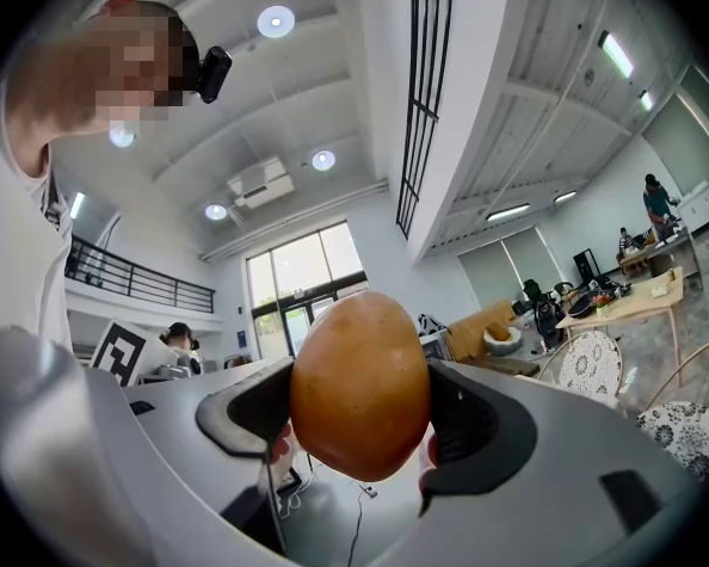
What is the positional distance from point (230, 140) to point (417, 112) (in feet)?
12.797

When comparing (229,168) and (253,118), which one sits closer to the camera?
(253,118)

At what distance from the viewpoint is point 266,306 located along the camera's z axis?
4.661 metres

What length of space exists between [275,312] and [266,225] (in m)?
2.395

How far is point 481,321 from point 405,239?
266.1 centimetres

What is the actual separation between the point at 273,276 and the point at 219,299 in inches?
74.63

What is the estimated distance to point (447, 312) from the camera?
3.860 metres

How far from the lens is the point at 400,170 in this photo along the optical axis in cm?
323.3

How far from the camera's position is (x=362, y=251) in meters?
4.446

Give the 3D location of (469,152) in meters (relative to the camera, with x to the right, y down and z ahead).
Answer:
(1.036, -1.164, 1.215)

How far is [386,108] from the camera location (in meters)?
2.333

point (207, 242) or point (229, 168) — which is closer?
point (229, 168)

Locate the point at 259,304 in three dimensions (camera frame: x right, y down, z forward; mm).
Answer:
(-2660, 623, 4715)

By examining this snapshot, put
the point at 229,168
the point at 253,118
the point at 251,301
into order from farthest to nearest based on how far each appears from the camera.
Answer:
the point at 251,301, the point at 229,168, the point at 253,118

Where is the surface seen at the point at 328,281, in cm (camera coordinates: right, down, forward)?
(-65.9, -5.9, 459.8)

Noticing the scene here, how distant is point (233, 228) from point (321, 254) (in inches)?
121.64

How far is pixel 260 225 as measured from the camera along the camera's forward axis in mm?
4724

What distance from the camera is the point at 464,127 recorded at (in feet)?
3.404

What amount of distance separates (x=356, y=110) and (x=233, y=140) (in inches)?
112.51

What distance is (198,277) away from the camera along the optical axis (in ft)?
14.411

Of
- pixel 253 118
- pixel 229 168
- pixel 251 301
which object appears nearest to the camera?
pixel 253 118

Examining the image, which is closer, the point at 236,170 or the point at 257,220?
the point at 236,170

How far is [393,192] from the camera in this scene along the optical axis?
13.887ft
